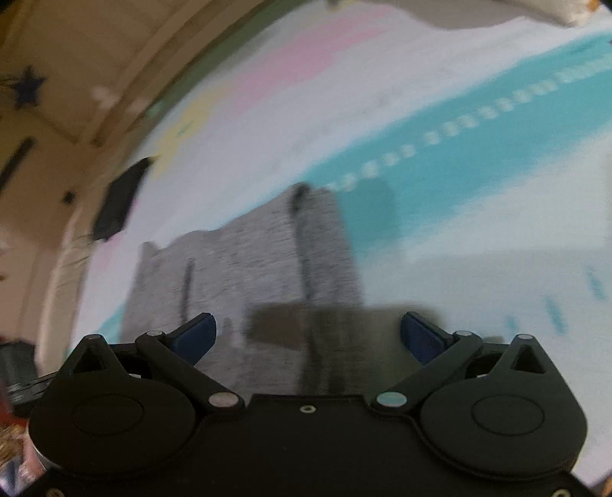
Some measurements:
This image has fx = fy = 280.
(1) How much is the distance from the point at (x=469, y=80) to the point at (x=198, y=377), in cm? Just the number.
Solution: 24
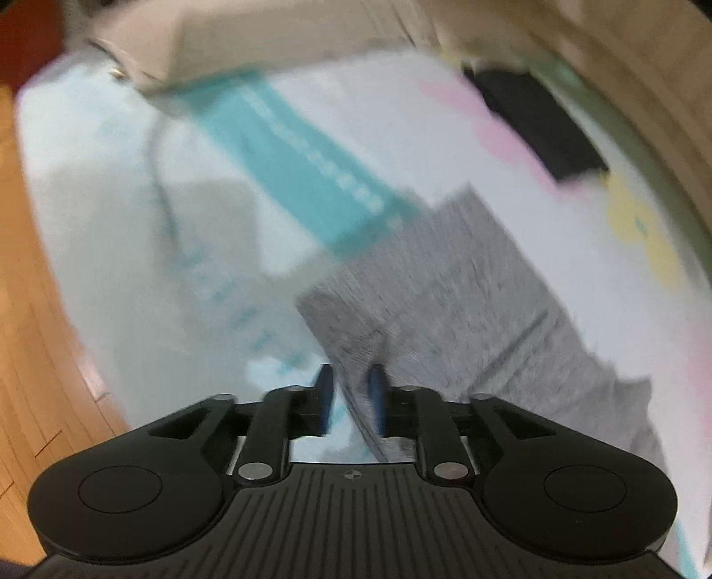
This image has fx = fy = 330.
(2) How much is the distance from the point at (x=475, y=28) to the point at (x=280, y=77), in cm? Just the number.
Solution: 47
